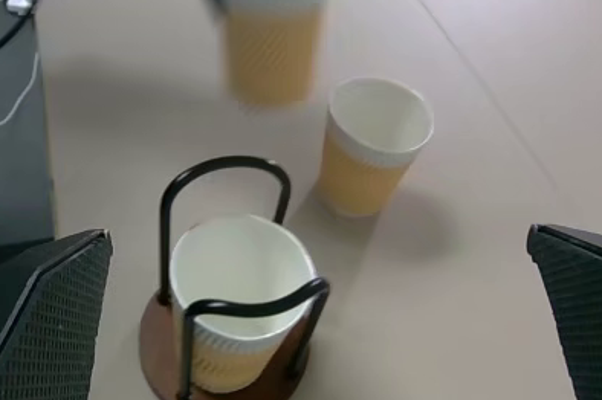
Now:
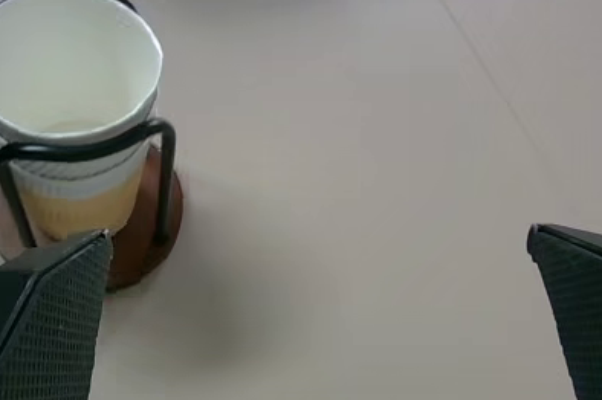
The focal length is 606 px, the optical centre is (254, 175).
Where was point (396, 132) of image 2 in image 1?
[489, 264]
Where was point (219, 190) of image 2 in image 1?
[335, 322]
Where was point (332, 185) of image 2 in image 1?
[436, 316]
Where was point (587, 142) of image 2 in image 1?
out of view
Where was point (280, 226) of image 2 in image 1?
[393, 357]
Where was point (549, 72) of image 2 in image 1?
out of view
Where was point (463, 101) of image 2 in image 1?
hidden
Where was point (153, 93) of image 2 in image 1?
[315, 256]
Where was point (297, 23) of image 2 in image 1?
hidden
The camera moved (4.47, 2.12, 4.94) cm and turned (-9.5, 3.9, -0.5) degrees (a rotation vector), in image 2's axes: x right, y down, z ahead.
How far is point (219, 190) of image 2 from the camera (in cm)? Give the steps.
In image 1: (335, 322)
Lens distortion: small
Without the rotation = (335, 322) rotated by (9.5, -3.9, 0.5) degrees = (291, 219)
Shift in x = 291 - 219 = 72 px
Pixels from centre = 291 - 254 = 37 px
Depth = (focal length * move right - pixels from centre * move ahead) / shift = (606 * 4.47 - 37 * 4.94) / 72 = (2708.82 - 182.78) / 72 = 2526.04 / 72 = 35.1 cm
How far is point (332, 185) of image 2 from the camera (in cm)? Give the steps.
In image 1: (436, 316)
Lens distortion: small
Without the rotation = (436, 316) rotated by (9.5, -3.9, 0.5) degrees = (387, 213)
Shift in x = 387 - 332 = 55 px
Pixels from centre = 387 - 254 = 133 px
Depth = (focal length * move right - pixels from centre * move ahead) / shift = (606 * 4.47 - 133 * 4.94) / 55 = (2708.82 - 657.02) / 55 = 2051.8 / 55 = 37.3 cm
